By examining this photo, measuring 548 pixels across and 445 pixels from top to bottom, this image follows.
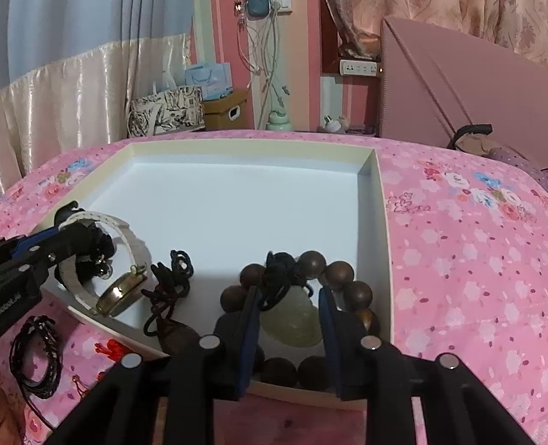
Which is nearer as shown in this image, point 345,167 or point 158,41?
point 345,167

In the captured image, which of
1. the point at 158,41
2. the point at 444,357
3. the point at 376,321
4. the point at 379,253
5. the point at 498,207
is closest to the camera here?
the point at 444,357

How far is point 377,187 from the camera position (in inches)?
8.23

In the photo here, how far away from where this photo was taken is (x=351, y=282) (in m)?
0.15

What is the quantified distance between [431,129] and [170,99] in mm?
903

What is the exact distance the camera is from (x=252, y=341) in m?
0.09

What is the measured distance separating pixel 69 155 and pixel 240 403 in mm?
611

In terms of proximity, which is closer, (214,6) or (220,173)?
(220,173)

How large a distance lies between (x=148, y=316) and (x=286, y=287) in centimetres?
10.2

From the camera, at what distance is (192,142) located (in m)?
0.31

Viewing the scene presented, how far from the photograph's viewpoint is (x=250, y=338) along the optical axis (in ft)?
0.29

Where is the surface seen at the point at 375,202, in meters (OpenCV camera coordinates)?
(0.085, -0.017, 0.211)

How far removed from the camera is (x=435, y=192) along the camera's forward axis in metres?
0.23

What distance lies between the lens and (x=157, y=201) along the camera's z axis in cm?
26.4

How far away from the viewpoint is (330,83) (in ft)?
3.05

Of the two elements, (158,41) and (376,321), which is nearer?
(376,321)

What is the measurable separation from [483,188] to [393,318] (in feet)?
0.79

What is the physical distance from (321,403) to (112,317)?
0.15 m

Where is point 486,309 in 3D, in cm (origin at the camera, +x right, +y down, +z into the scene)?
(14.3, 5.9, 12.8)

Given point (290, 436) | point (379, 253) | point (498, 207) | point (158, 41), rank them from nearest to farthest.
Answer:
point (290, 436)
point (379, 253)
point (498, 207)
point (158, 41)

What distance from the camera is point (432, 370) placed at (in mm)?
60

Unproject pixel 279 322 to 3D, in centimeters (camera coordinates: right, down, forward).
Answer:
(0.2, 5.0, 12.5)

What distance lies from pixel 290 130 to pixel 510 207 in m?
0.93
